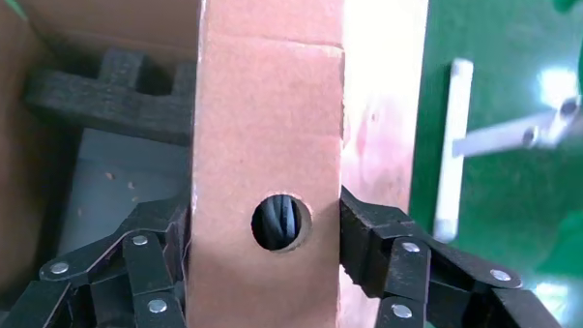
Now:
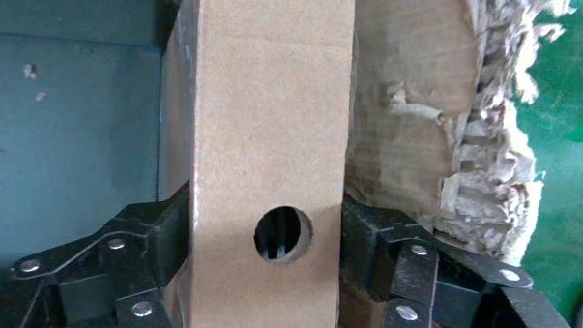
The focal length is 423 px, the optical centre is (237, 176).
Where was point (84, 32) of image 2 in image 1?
[165, 167]
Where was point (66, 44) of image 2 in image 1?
[154, 172]
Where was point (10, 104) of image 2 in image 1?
[119, 201]
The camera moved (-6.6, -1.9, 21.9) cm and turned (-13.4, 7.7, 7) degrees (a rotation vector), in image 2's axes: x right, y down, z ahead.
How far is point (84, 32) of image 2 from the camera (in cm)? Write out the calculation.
Same point in image 1: (165, 167)
Lens distortion: small
Without the rotation = (165, 167) rotated by (13.4, -7.7, -7) degrees = (94, 77)
Parallax in y = 77 - 32 = 45 px
Pixels from centre = 77 - 176 = -99 px
Depth = (focal length * move down - pixels from centre * move ahead) / parallax = (423 * (-1.9) - (-99) * 21.9) / 45 = (-803.7 - (-2168.1)) / 45 = 1364.4 / 45 = 30.3 cm
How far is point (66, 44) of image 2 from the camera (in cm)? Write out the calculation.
Same point in image 1: (154, 172)
Lens distortion: small
Without the rotation = (154, 172) rotated by (13.4, -7.7, -7) degrees = (83, 84)
Parallax in y = 84 - 44 = 40 px
Pixels from centre = 84 - 176 = -92 px
Depth = (focal length * move down - pixels from centre * move ahead) / parallax = (423 * (-1.9) - (-92) * 21.9) / 40 = (-803.7 - (-2014.8)) / 40 = 1211.1 / 40 = 30.3 cm
